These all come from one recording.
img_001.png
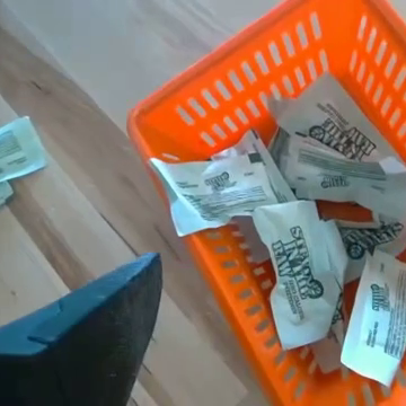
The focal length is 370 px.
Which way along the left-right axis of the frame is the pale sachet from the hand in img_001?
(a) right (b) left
(a) right

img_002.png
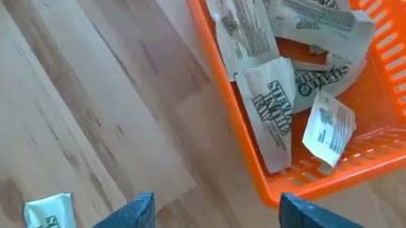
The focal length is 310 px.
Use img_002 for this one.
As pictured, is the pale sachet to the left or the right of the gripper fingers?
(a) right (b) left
(a) right

